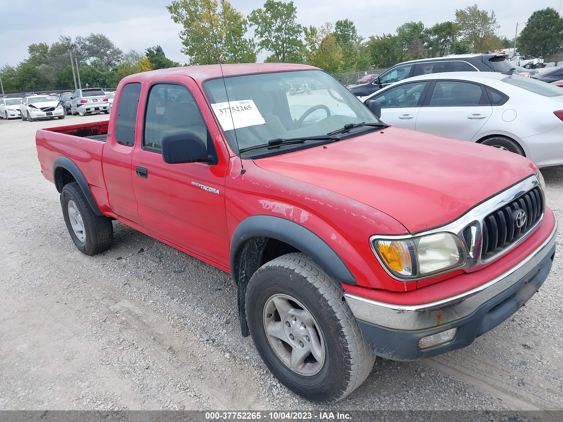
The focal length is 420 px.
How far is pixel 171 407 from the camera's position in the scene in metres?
2.59

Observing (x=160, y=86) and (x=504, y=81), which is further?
(x=504, y=81)

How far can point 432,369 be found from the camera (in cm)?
272

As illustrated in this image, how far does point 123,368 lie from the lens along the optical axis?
9.75 ft

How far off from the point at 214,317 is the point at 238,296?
2.55 ft

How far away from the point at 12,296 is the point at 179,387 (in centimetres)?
246

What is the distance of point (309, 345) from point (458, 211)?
3.60 feet

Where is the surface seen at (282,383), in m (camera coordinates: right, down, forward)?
(0.00, 1.08, 2.64)

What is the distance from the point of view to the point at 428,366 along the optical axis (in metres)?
2.75

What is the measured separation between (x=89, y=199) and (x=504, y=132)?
536 cm

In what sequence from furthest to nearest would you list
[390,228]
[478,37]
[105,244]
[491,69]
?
[478,37]
[491,69]
[105,244]
[390,228]

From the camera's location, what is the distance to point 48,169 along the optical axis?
5.21 m

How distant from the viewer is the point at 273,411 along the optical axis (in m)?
2.50

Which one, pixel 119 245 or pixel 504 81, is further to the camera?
pixel 504 81

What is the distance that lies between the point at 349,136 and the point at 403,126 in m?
4.16

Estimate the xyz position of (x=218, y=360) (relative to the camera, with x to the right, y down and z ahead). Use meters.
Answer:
(-0.45, 1.06, 2.99)

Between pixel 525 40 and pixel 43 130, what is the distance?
88.6m

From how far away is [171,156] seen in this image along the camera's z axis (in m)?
2.66

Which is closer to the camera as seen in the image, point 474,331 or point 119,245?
point 474,331

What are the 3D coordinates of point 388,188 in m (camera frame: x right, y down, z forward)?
(0.56, -0.12, 2.22)

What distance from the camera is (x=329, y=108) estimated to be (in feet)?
11.3

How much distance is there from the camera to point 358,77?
3831cm

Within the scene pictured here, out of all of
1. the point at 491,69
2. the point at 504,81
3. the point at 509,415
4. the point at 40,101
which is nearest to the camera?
the point at 509,415
